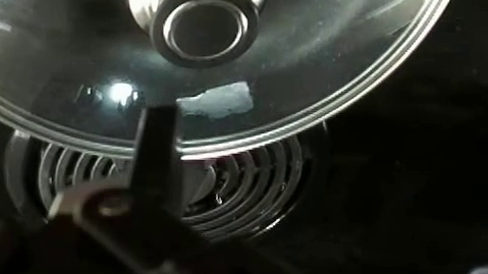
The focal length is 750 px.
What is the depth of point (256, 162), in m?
0.543
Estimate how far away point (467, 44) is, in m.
0.516
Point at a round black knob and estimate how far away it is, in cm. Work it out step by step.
Position in the image: (205, 21)
Edge pixels: (159, 3), (253, 39)
Size in the image = sqrt((253 - 159)**2 + (39 - 3)**2) = 101 px
True size ~ 4.2 cm
Distance = focal length * true size / size in the image = 750 * 4.2 / 101 = 31.2 cm
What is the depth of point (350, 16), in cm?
40.3
